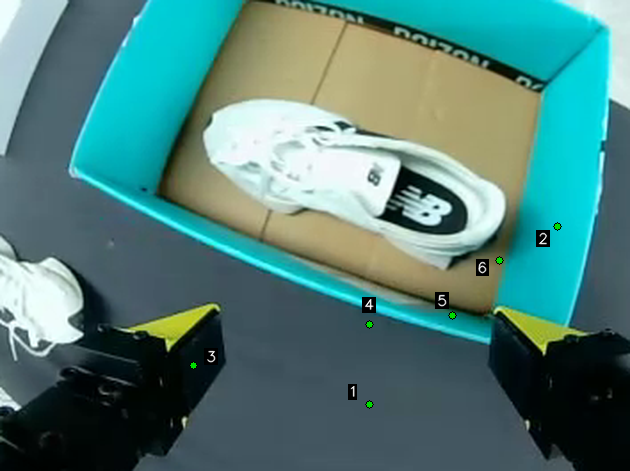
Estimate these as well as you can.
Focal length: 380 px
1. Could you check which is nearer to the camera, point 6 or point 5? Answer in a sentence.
It looks like point 5 is nearer.
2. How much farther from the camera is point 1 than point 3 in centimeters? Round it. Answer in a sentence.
That's about 29 cm.
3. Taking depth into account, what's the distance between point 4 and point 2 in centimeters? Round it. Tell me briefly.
About 21 cm, straight-line.
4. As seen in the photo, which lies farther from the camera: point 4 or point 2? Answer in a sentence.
Point 4 is further.
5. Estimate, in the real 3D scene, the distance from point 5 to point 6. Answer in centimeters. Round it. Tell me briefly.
roughly 10 cm
